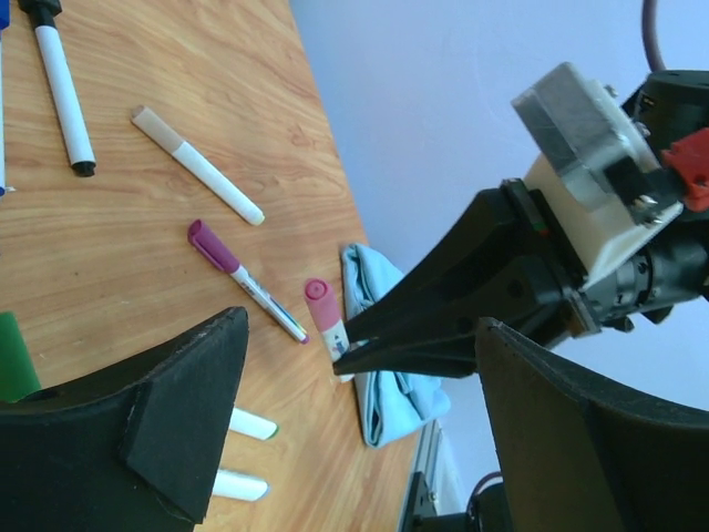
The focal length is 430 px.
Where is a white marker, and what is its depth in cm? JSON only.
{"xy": [146, 121], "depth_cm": 25.0}
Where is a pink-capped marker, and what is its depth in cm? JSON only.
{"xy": [201, 235], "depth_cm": 26.5}
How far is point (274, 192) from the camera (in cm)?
40.5
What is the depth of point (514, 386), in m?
0.108
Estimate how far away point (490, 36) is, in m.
0.643
